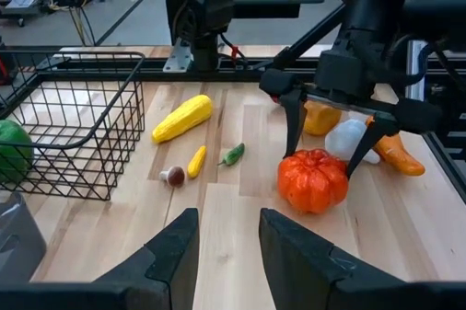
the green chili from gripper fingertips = 0.326 m.
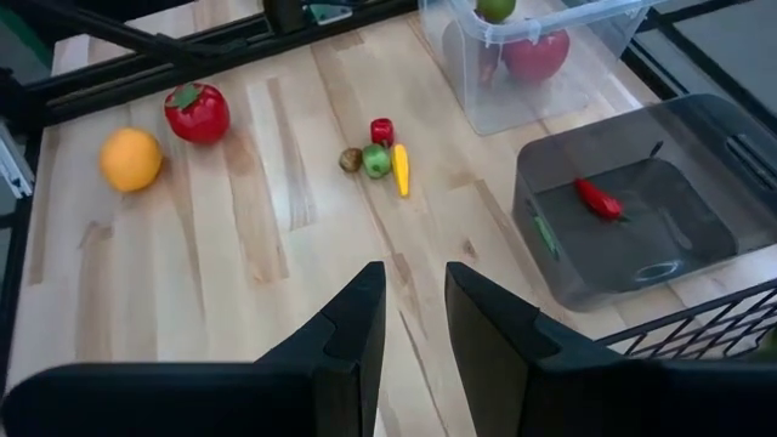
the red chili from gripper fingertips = 0.326 m.
